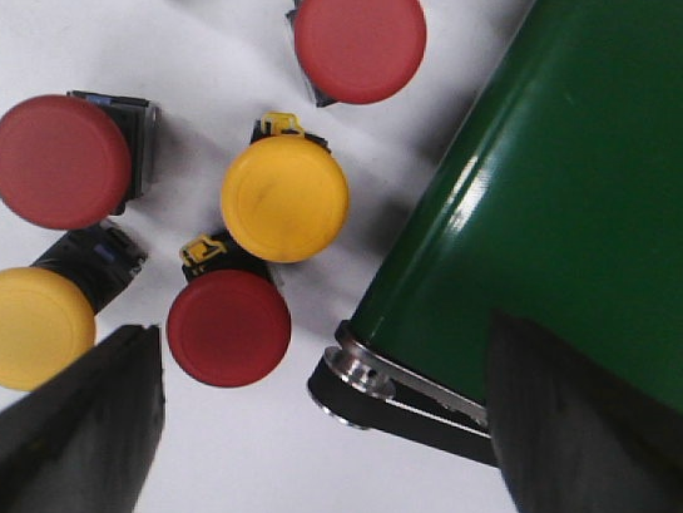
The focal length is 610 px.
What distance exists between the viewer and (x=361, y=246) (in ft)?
0.870

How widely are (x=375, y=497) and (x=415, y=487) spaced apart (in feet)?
0.064

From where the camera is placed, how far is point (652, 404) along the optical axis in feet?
0.279

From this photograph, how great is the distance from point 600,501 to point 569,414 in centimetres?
1.3

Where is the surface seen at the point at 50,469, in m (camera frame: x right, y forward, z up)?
(-0.035, 0.074, -0.025)

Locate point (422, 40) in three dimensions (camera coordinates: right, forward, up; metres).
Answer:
(0.024, 0.176, 0.062)

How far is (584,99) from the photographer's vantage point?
19.0cm

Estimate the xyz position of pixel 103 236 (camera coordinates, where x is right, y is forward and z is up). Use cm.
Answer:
(-9.1, 23.2, 0.8)

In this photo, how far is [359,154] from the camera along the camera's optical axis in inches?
10.03

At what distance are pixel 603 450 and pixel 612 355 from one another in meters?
0.144

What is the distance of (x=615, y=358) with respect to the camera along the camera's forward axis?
0.214 metres

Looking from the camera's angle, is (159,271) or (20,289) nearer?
(20,289)

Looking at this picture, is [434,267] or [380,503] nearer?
[434,267]

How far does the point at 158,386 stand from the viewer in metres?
0.118

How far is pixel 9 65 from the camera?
0.757ft

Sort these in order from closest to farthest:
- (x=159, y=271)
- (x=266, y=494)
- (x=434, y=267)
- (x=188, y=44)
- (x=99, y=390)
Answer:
(x=99, y=390)
(x=434, y=267)
(x=188, y=44)
(x=159, y=271)
(x=266, y=494)

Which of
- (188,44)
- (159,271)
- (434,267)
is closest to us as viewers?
(434,267)

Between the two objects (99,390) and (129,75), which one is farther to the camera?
(129,75)

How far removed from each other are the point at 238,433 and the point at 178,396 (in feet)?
0.106

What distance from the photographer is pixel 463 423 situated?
0.226m

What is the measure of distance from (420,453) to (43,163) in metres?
0.211

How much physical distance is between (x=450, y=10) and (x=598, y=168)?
9.3cm

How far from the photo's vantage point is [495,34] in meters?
0.248
